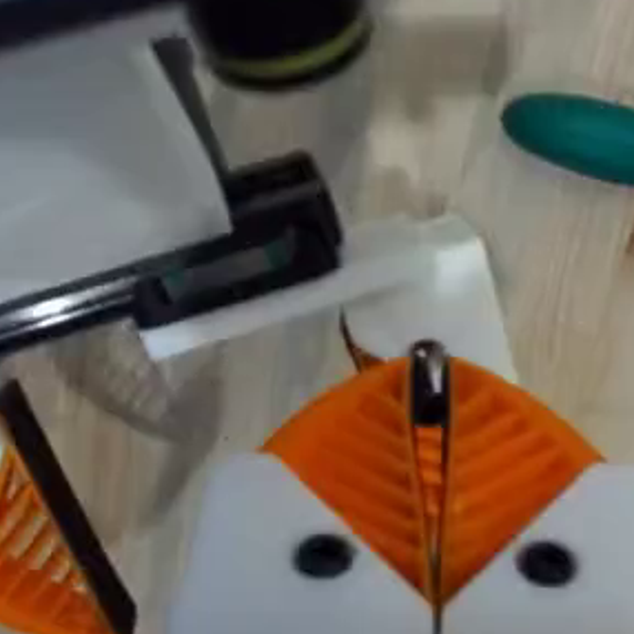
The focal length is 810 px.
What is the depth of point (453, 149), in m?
0.375
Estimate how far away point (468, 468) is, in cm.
14.5
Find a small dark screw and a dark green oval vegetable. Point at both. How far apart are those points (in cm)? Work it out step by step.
Small dark screw: pixel (546, 561), depth ≈ 12.6 cm
Dark green oval vegetable: pixel (595, 136), depth ≈ 35.2 cm
Gap in the image plane ≈ 13.9 cm
Depth gap = 35.2 - 12.6 = 22.6 cm
Total distance = √(gap in the image plane² + depth gap²) = √(13.9² + 22.6²) = 26.5 cm
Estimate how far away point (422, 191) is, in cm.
37.9
